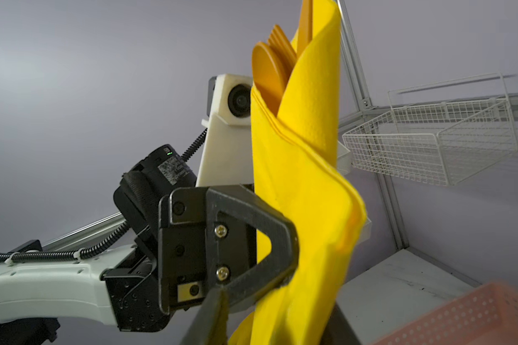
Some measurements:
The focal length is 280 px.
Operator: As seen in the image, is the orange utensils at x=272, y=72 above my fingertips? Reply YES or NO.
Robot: YES
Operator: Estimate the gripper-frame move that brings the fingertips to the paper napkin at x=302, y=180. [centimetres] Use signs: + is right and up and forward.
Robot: (1.6, 2.8, 2.6)
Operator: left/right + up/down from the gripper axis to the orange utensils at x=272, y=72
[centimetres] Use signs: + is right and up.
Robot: (0.6, 5.4)
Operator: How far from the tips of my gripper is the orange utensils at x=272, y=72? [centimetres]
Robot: 9.2
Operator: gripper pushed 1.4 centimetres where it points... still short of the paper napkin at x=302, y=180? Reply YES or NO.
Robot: YES
